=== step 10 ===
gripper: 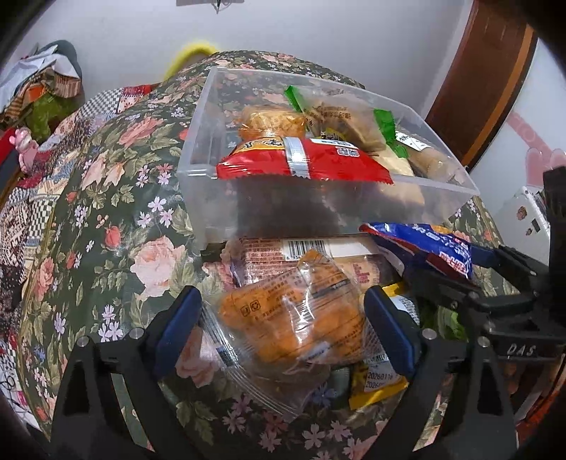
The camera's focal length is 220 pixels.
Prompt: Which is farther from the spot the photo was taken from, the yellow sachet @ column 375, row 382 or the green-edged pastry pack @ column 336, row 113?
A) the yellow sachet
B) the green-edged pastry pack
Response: B

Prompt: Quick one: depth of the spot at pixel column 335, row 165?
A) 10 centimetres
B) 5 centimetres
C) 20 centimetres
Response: A

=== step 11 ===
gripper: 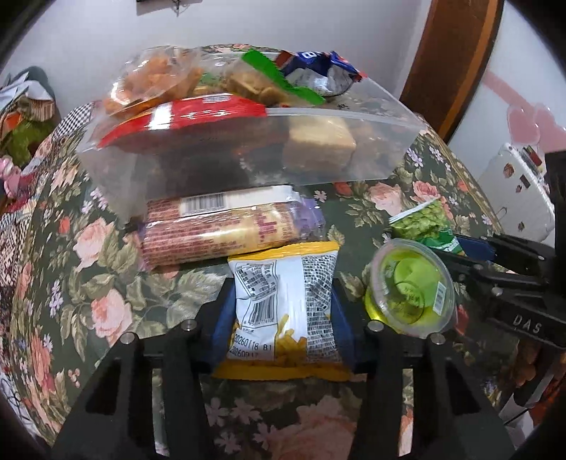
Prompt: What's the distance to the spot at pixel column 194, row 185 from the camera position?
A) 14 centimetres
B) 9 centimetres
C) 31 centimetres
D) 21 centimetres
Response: A

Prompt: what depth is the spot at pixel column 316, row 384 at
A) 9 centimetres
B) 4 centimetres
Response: A

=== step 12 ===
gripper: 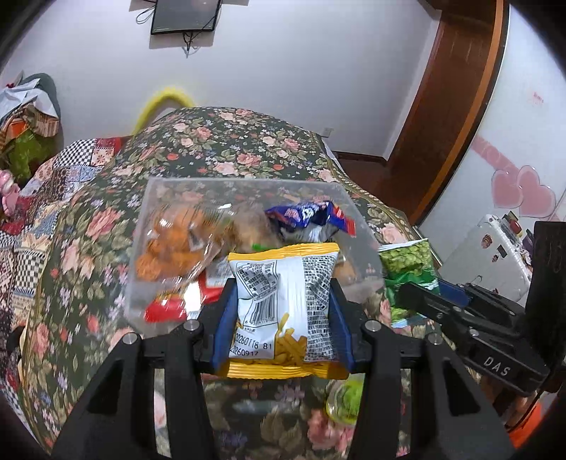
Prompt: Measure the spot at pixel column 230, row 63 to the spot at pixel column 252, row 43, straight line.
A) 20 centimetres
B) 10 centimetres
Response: A

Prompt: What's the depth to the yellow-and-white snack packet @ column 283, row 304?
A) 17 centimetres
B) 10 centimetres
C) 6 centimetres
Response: B

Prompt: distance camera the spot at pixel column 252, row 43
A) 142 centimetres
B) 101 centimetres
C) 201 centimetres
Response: B

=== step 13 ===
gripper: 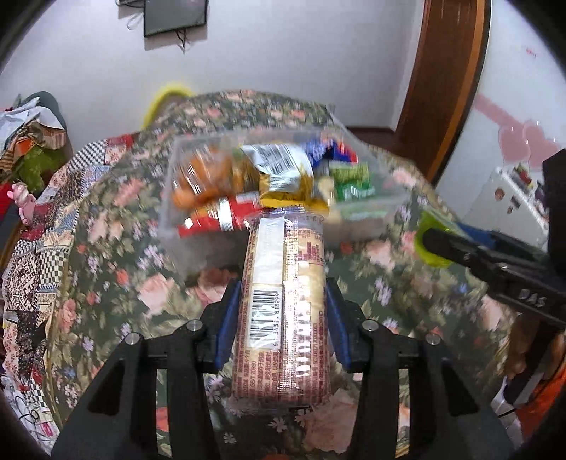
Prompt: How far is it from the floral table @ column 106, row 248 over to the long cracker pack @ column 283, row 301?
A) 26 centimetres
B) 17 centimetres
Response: A

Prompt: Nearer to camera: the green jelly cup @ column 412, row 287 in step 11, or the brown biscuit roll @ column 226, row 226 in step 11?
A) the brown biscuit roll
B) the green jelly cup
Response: B

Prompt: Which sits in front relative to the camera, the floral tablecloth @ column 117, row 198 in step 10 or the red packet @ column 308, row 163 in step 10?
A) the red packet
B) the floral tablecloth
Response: A

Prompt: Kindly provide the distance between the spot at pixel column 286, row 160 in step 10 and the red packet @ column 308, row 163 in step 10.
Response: 1 centimetre

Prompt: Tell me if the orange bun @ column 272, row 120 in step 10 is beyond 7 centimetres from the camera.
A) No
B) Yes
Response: B

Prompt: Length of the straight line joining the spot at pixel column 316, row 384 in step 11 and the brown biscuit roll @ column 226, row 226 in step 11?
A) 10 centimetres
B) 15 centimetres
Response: A

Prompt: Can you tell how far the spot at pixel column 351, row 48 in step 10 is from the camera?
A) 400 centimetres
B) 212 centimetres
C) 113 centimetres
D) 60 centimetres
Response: C

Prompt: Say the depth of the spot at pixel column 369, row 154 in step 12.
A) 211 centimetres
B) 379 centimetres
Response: A

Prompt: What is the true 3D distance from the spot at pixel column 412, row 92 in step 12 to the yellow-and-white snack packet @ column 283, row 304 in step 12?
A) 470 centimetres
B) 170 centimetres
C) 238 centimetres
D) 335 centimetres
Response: C

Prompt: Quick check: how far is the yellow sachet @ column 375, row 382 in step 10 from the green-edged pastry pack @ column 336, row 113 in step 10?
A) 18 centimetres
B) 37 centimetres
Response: A

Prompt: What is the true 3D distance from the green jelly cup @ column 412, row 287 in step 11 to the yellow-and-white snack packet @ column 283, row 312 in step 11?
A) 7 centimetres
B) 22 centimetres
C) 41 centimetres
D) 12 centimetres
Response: A

